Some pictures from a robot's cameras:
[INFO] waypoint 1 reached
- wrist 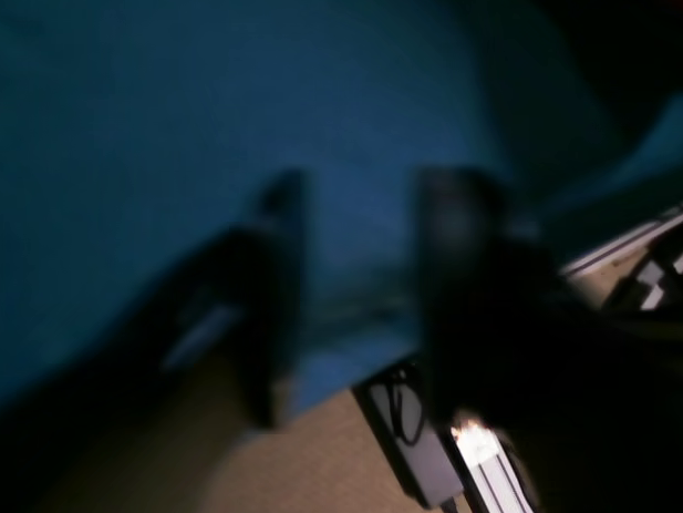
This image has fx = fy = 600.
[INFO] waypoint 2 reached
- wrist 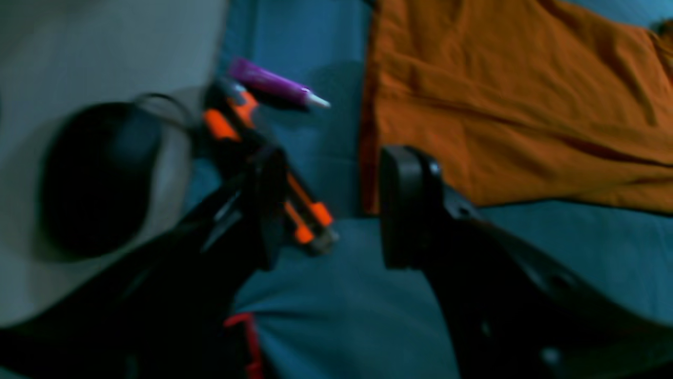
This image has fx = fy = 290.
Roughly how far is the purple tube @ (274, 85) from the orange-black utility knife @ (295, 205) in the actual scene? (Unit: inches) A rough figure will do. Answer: 4
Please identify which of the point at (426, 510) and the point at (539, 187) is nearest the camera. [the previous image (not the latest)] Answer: point at (539, 187)
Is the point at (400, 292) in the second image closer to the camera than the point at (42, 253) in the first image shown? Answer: No
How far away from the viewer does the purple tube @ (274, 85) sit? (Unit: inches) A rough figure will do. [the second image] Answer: 9
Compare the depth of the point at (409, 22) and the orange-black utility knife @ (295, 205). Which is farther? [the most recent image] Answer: point at (409, 22)
